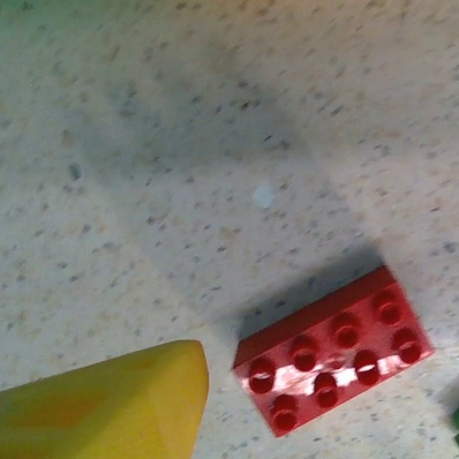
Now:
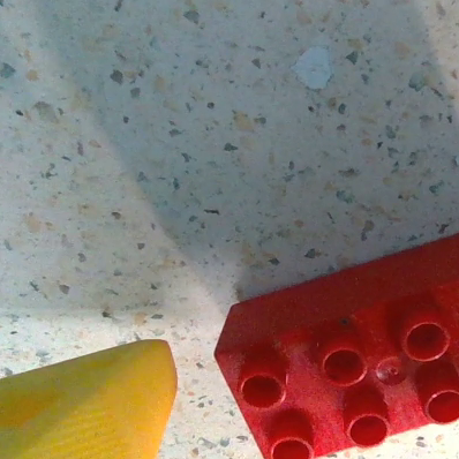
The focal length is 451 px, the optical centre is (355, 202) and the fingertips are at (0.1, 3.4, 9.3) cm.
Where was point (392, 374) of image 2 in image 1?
[335, 363]
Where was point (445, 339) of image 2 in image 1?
[360, 336]
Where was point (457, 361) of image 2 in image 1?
[371, 348]
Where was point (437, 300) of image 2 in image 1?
[354, 314]
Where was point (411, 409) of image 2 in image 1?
[351, 382]
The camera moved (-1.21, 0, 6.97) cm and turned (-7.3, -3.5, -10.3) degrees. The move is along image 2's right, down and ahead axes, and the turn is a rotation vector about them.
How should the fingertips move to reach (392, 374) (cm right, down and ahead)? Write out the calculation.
Same point in image 1: (335, 363)
Lens distortion: small
Without the rotation = (335, 363) rotated by (7.3, 3.5, 10.3) degrees = (340, 297)
Disparity in y = 297 - 374 = -77 px
Pixels from centre = 297 - 202 = 95 px
Depth = (focal length × move down - pixels from centre × move ahead) / disparity = (451 × 0 - 95 × 6.97) / (-77) = (0 - 662.15) / (-77) = -662.15 / (-77) = 8.6 cm
Right of the camera = (x - centre x) × depth / focal length = (392 - 355) × 8.6 / 451 = 0.7 cm
Down from the camera = (y - centre y) × depth / focal length = (374 - 202) × 8.6 / 451 = 3.3 cm
Offset = (right, down, depth) - fingertips = (0.7, 3.3, 8.6) - (0.1, 3.4, 9.3) = (0.6, -0.1, -0.7) cm
Between the fingers? yes
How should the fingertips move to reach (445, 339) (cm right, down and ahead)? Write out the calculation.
Same point in image 1: (360, 336)
Lens distortion: small
Without the rotation = (360, 336) rotated by (7.3, 3.5, 10.3) degrees = (369, 277)
Disparity in x = 369 - 445 = -76 px
Pixels from centre = 369 - 355 = 14 px
Depth = (focal length × move right - pixels from centre × move ahead) / disparity = (451 × (-1.21) - 14 × 6.97) / (-76) = (-545.71 - 97.58) / (-76) = -643.29 / (-76) = 8.5 cm
Right of the camera = (x - centre x) × depth / focal length = (445 - 355) × 8.5 / 451 = 1.7 cm
Down from the camera = (y - centre y) × depth / focal length = (339 - 202) × 8.5 / 451 = 2.6 cm
Offset = (right, down, depth) - fingertips = (1.7, 2.6, 8.5) - (0.1, 3.4, 9.3) = (1.6, -0.8, -0.8) cm
Between the fingers? maybe
